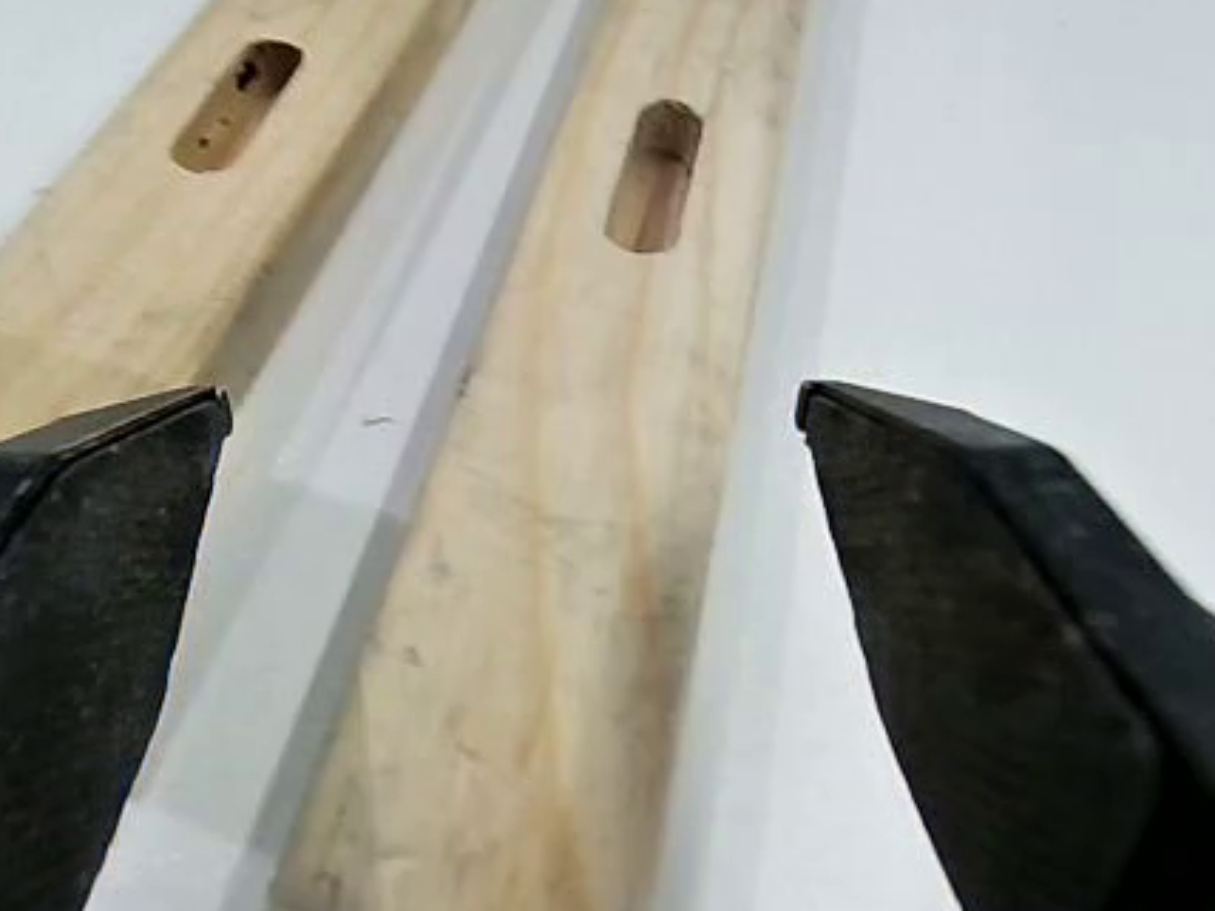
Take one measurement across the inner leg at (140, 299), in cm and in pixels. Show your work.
Actual size ~ 3.8 cm
Edges: (33, 209), (226, 372)
Size in pixels = sqrt((226 - 33)**2 + (372 - 209)**2) = 253 px
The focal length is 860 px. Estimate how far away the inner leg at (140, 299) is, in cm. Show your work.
Depth = focal length * actual size / size in pixels = 860 * 3.8 / 253 = 12.9 cm
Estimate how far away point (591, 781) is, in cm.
9.2
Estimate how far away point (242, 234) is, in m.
0.124
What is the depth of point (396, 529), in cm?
12.6
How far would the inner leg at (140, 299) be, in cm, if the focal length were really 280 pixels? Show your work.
Depth = focal length * actual size / size in pixels = 280 * 3.8 / 253 = 4.2 cm
